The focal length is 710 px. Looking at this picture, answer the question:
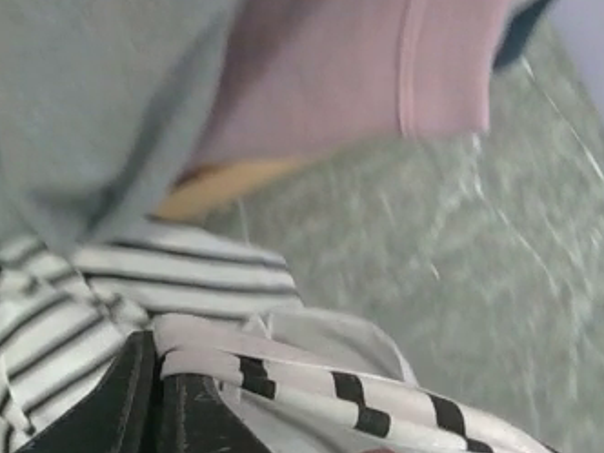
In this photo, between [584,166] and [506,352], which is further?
[584,166]

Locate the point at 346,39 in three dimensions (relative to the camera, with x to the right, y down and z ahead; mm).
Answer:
(12, -54, 212)

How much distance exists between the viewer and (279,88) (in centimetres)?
23.9

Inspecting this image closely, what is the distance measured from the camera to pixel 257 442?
8.9 centimetres

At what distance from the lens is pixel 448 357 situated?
1.790 feet

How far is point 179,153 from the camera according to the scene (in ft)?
0.878

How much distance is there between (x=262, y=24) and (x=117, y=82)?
2.01 inches

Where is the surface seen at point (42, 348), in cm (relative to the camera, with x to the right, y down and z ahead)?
(-12.9, 6.1, 34.0)

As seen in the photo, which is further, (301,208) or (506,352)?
(506,352)

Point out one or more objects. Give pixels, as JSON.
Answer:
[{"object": "white-edged striped strap", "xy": [344, 381]}]

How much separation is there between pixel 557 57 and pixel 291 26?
0.541 meters

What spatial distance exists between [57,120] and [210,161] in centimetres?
7.0

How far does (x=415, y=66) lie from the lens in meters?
0.203

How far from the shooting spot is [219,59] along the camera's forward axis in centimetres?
20.9

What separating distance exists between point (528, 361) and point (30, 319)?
0.398m

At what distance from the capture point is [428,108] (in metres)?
0.211

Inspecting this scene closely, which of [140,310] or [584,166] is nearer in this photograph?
[140,310]

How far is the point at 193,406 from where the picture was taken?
0.326 ft
